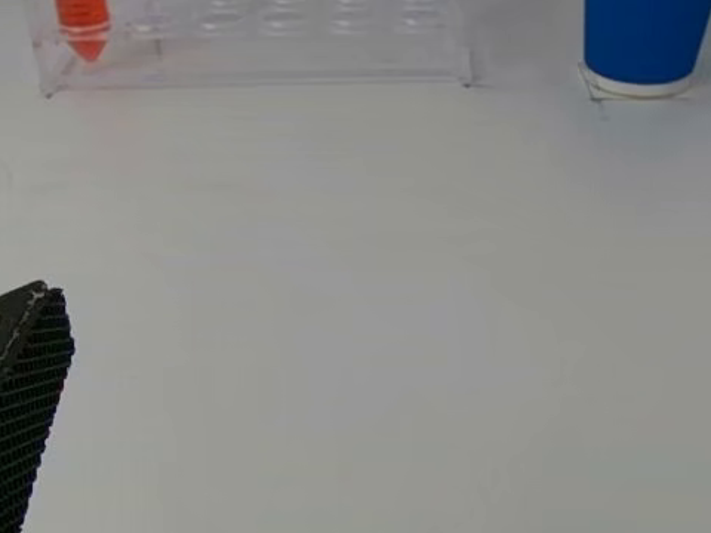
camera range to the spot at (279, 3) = 61 cm
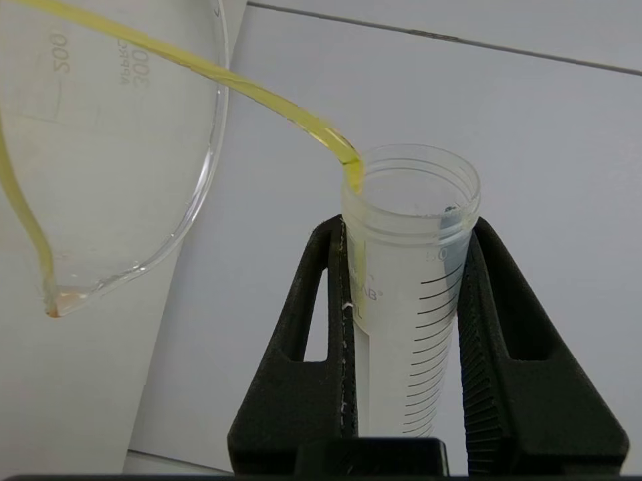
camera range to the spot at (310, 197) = 38 cm
